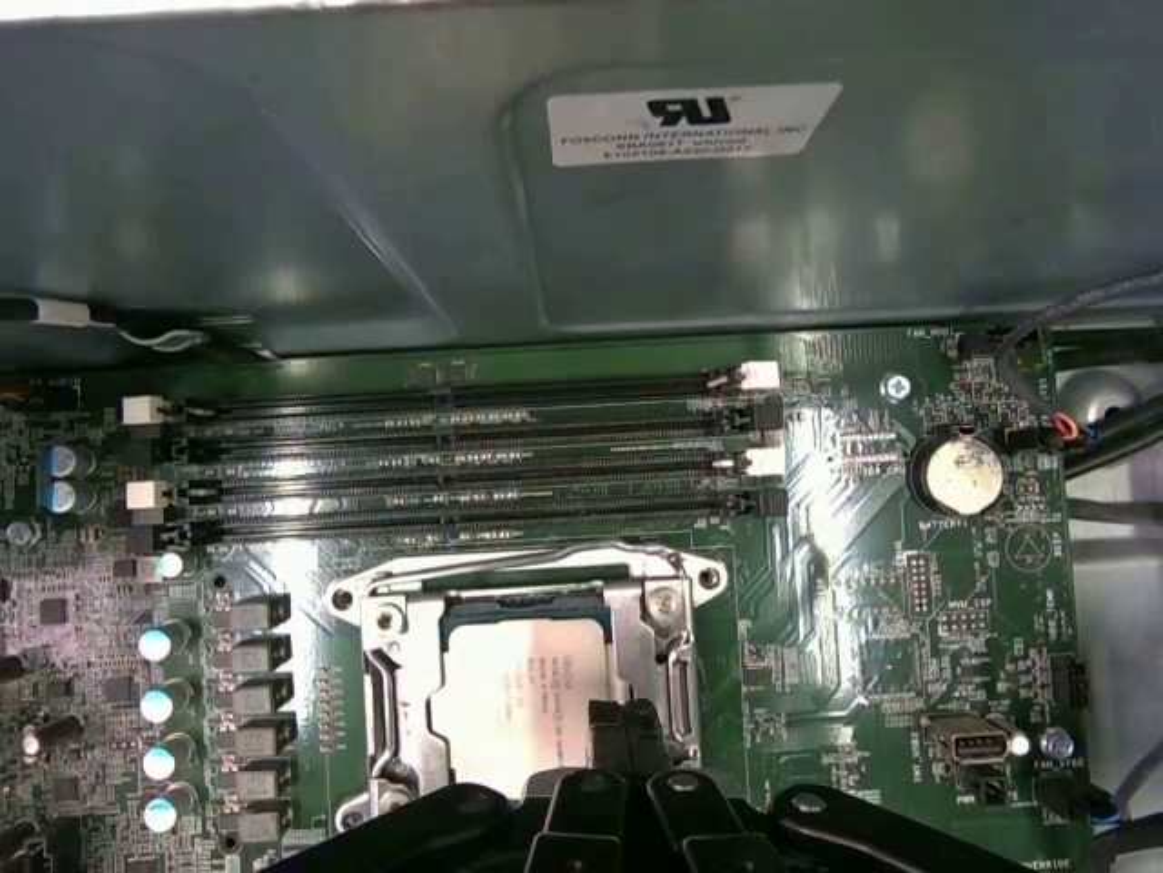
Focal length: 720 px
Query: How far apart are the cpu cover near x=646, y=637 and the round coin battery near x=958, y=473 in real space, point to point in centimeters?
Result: 9.0 cm
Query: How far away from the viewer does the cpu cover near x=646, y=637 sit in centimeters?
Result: 17.8 cm
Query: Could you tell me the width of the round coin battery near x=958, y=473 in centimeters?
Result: 2.4 cm
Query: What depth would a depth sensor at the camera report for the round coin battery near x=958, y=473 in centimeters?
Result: 18.2 cm
